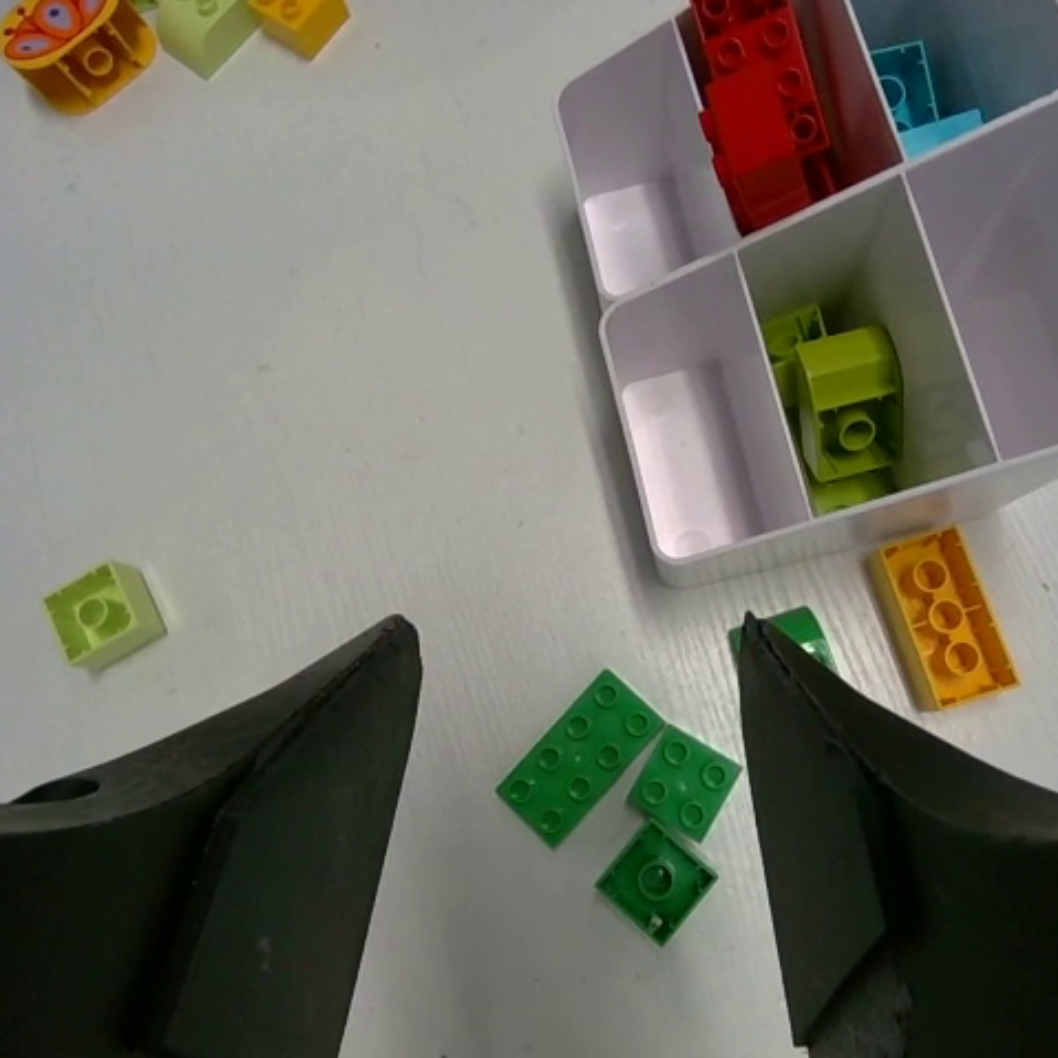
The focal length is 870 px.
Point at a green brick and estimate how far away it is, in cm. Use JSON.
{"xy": [606, 727], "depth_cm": 33.2}
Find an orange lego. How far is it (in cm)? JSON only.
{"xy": [950, 641], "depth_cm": 32.6}
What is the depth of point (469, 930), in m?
0.328
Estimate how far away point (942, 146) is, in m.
0.252
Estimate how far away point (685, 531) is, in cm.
35.3
